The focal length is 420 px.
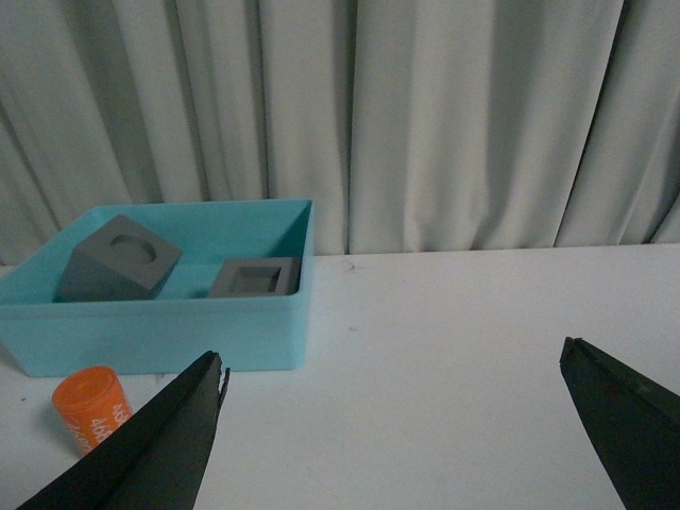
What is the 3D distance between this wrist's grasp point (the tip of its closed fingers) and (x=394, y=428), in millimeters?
315

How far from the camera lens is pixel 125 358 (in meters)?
0.43

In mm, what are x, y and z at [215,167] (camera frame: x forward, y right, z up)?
(566, -168, 124)

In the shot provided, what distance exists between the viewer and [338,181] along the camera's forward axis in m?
0.58

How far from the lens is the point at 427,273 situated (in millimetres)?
597

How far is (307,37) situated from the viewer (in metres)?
0.48

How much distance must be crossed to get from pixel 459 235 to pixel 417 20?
11.90 inches

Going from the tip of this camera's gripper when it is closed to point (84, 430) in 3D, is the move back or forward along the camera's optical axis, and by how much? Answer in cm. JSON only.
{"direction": "forward", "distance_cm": 21.8}

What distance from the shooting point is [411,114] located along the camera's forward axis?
52.0 centimetres

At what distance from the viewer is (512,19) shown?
48.1 cm

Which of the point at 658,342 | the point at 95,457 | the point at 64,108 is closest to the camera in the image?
the point at 95,457

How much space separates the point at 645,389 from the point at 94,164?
0.64m

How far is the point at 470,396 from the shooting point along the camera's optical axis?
0.41 m

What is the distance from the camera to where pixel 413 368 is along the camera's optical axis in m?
0.45

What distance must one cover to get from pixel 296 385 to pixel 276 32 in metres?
0.38

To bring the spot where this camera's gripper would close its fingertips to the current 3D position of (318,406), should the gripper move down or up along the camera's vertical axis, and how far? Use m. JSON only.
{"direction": "down", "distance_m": 0.119}

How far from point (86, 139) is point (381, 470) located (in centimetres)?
52.7

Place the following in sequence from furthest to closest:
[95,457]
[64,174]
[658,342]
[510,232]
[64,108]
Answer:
[510,232], [64,174], [64,108], [658,342], [95,457]

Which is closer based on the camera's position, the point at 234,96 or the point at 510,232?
the point at 234,96

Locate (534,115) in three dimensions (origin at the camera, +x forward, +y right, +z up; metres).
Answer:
(0.525, 0.243, 0.181)

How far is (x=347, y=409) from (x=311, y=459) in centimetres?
6.0

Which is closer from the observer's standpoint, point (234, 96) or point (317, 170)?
point (234, 96)

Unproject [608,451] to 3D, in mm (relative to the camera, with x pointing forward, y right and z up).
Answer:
(86, 55, -39)

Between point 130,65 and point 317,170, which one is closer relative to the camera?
point 130,65

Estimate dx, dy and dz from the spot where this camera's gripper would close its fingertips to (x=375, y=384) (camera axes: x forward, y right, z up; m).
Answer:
(0.330, 0.028, -0.104)

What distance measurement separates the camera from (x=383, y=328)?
0.50 m

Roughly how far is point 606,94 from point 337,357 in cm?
45.5
